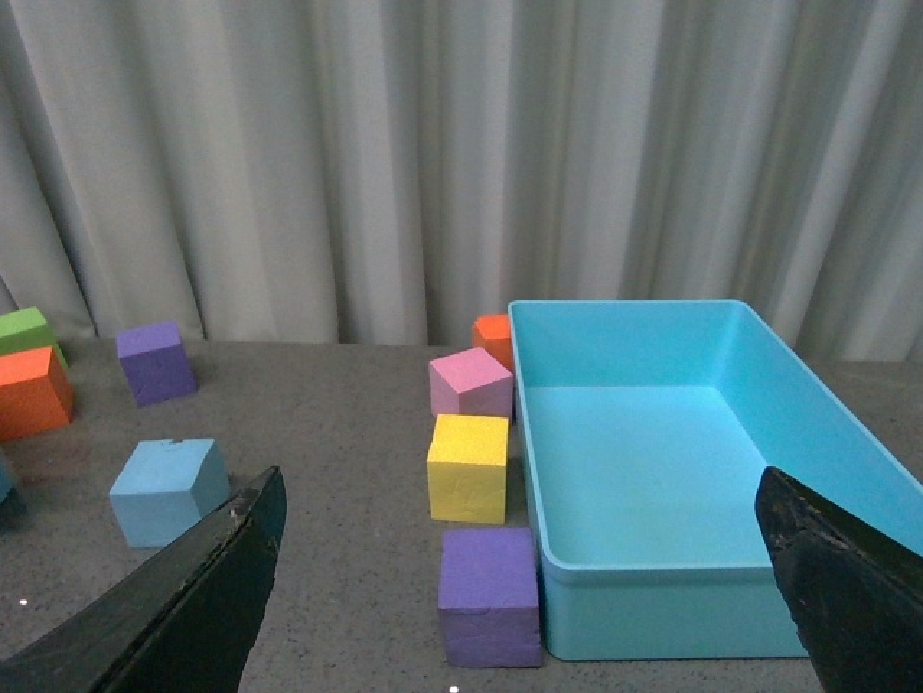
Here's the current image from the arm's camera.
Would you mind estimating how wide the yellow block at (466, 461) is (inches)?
2.3
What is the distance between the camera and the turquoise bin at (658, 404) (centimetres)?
60.0
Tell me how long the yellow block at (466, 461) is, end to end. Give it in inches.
3.3
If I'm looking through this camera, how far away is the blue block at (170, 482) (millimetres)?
414
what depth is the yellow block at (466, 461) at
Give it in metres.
0.429
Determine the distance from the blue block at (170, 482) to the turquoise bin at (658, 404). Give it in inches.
18.0
